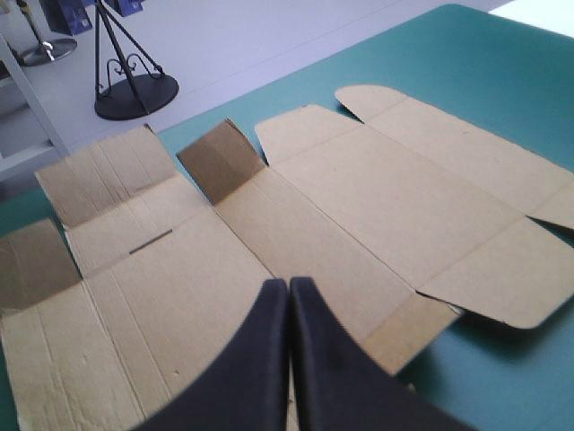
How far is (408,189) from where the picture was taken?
0.550 meters

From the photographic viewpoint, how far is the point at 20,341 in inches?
18.78

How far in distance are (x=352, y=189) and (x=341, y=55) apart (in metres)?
0.353

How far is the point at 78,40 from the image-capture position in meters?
3.135

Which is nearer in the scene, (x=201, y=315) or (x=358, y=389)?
(x=358, y=389)

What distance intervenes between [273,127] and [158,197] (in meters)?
0.203

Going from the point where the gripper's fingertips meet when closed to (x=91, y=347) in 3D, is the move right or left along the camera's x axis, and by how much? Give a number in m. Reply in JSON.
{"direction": "left", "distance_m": 0.199}

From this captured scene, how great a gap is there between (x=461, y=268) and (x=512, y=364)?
0.096 meters

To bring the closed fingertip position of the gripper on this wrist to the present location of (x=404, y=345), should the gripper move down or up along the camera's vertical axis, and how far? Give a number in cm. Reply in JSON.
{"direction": "down", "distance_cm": 9.1}

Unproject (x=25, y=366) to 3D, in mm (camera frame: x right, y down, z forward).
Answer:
(-262, 176, 455)

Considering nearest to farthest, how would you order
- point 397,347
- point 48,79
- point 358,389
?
1. point 358,389
2. point 397,347
3. point 48,79

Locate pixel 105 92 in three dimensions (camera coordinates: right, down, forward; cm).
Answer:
(-99.3, -56.1, 249.3)

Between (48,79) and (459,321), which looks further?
(48,79)

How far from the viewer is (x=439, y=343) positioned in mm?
411

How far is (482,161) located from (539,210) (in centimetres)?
9.8

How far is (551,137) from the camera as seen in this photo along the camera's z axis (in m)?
0.578

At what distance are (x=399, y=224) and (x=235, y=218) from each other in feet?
0.661

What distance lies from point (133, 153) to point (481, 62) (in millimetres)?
574

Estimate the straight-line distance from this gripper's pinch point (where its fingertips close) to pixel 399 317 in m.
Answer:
0.340

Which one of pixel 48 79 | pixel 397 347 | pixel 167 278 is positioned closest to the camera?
pixel 397 347

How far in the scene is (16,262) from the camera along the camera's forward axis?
534 millimetres

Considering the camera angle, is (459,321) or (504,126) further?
(504,126)

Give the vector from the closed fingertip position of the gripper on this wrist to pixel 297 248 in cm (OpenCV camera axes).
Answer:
(1.5, 3.2, 39.5)

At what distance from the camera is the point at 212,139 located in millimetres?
575

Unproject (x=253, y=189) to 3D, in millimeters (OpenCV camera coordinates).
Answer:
(-41, -6, 597)

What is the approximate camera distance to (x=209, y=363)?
432mm

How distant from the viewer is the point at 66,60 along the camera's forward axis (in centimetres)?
292.2
